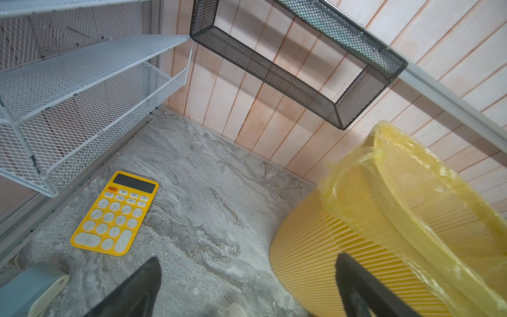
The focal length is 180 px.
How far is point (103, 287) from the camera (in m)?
0.273
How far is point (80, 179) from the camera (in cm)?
34.5
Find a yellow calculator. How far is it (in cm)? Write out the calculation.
Pixel: (106, 231)
Edges: (93, 203), (139, 226)
Span in the image = √((139 − 93)² + (226 − 203)²) = 51 px
Physical span ≈ 8.9 cm
Distance from the camera = focal length × physical span ÷ span in the image = 180 × 8.9 ÷ 51 = 31.4 cm
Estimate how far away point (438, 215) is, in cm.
33.9
